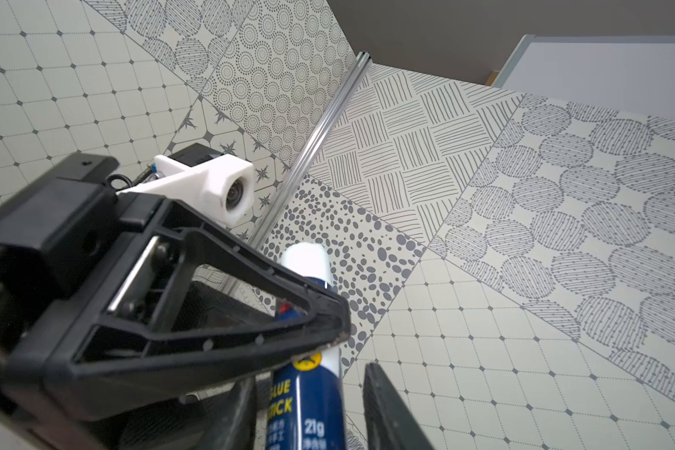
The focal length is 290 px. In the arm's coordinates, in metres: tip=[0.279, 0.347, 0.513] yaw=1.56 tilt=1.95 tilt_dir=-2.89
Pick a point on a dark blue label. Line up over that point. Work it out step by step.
Dark blue label: at (307, 411)
Where the gripper would land: (309, 380)
Gap right in the image ≈ 0.000 m
Gap up in the image ≈ -0.013 m
Image right, in the arm's axes = (cos(yaw), sin(yaw)) = (cos(1.56), sin(1.56)) = (0.011, 1.000)
Image up, in the arm's axes = (-sin(yaw), cos(yaw)) = (-1.000, 0.011)
Move = gap right × image right + gap up × image up = 0.000 × (0.011, 1.000) + (-0.013) × (-1.000, 0.011) = (0.013, 0.000) m
Target = tip + move = (0.279, 0.347) + (0.013, 0.000) = (0.292, 0.347) m
Distance to move = √(0.013² + 0.000²) = 0.013 m
Lined up to begin with (within 0.02 m)? 0.013 < 0.02, so yes
